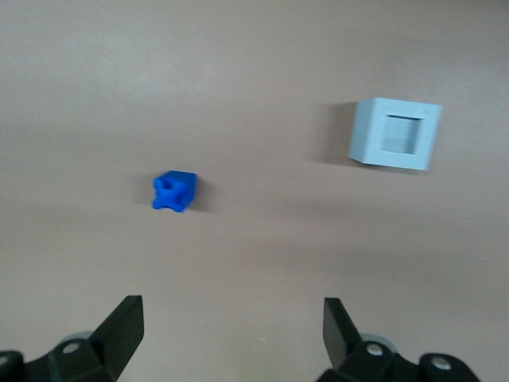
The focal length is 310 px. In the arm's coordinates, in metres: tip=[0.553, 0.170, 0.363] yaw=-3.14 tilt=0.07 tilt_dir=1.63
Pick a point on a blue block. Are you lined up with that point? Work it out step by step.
Blue block: at (394, 130)
Going straight down, the gripper lands at: (252, 179)
Error right in the image ≈ 0.205 m
Error up in the image ≈ 0.077 m
Image right, in the arm's axes = (cos(yaw), sin(yaw)) = (cos(-3.14), sin(-3.14)) = (-1.000, -0.002)
Image up, in the arm's axes = (-sin(yaw), cos(yaw)) = (0.002, -1.000)
Move = error right × image right + error up × image up = 0.205 × (-1.000, -0.002) + 0.077 × (0.002, -1.000) = (-0.205, -0.077) m
New position = tip + move = (0.553, 0.170) + (-0.205, -0.077) = (0.348, 0.093) m
Length of the move = √((-0.205)² + (-0.077)²) = 0.219 m
Lined up (within 0.02 m)? 0.219 ≥ 0.02, so no
